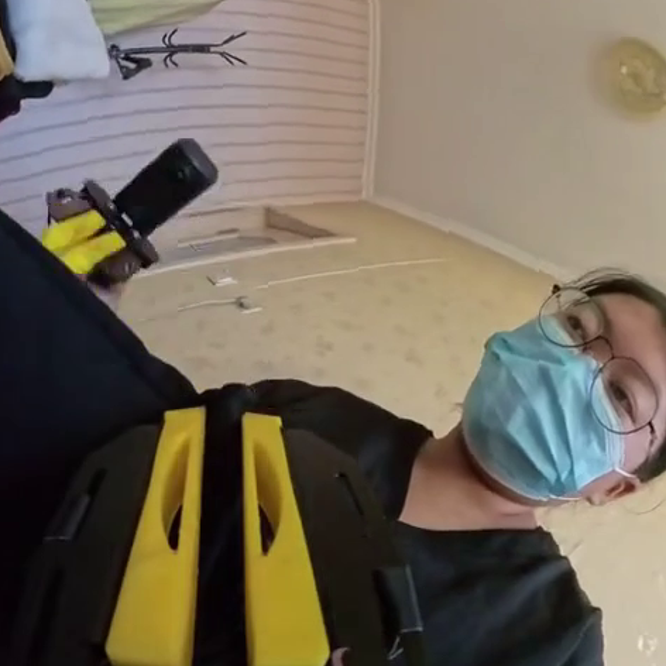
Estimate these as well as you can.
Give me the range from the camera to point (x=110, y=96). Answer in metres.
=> 1.924 metres.
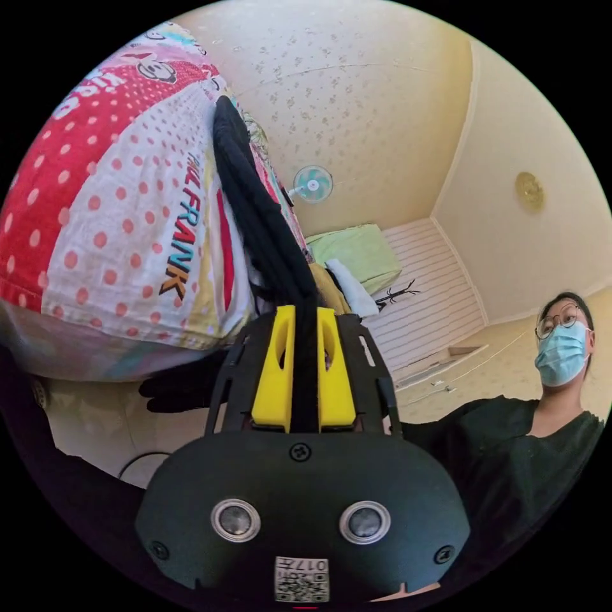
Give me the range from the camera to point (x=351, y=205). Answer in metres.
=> 2.220 metres.
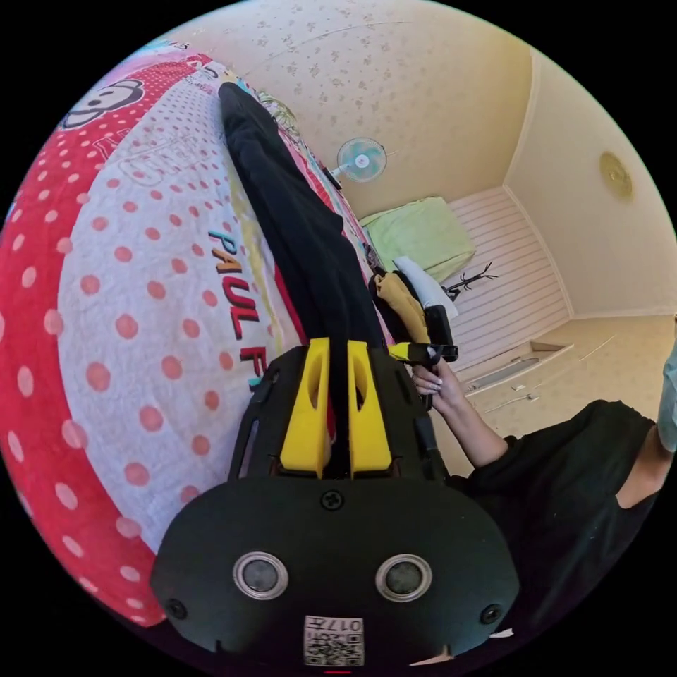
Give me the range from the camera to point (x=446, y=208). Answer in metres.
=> 1.957 metres.
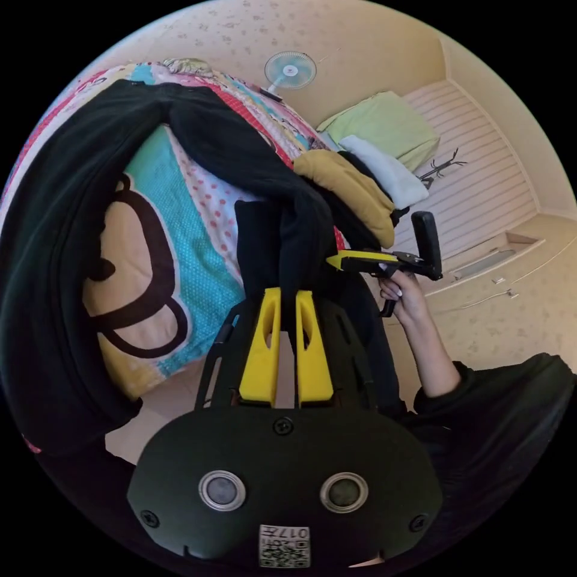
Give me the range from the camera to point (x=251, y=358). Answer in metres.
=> 0.075 metres.
